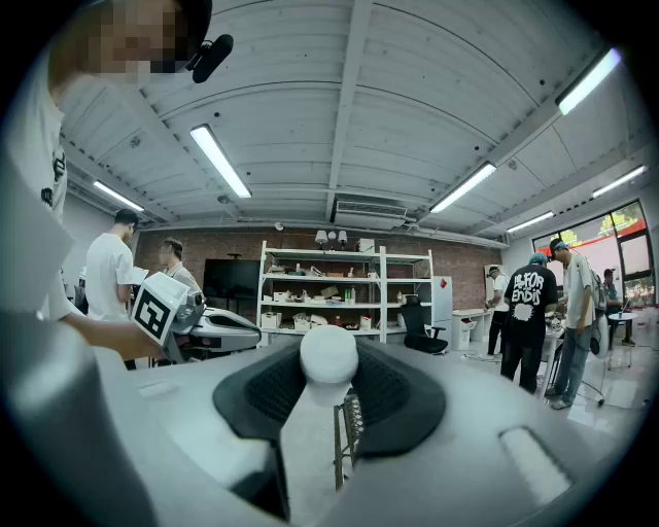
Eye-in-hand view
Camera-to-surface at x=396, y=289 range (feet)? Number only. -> 9.8
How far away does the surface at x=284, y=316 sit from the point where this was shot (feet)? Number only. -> 8.9
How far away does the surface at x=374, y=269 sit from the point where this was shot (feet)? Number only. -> 9.8
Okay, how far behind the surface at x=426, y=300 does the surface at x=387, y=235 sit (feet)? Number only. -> 2.1
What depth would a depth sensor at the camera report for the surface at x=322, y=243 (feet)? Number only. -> 8.5
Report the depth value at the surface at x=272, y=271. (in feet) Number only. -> 7.9
